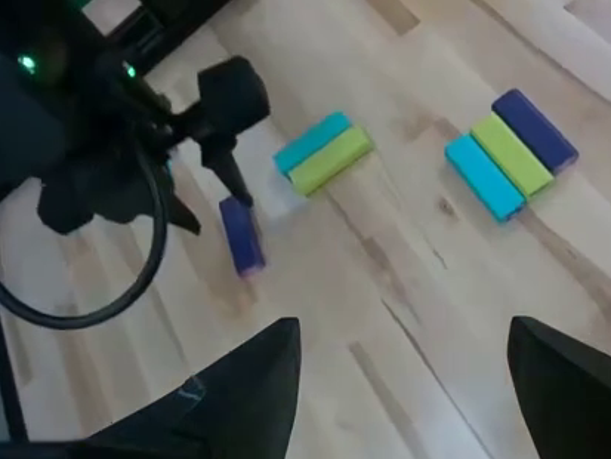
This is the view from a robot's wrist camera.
> In a mirror-image copy of this picture, where would the yellow-green block @ (351, 145) be relative to the purple block @ (515, 108): left or right?
Right.
> Which side of the purple block @ (515, 108) would you tap to send it toward the middle of the picture, left or right?
Right.
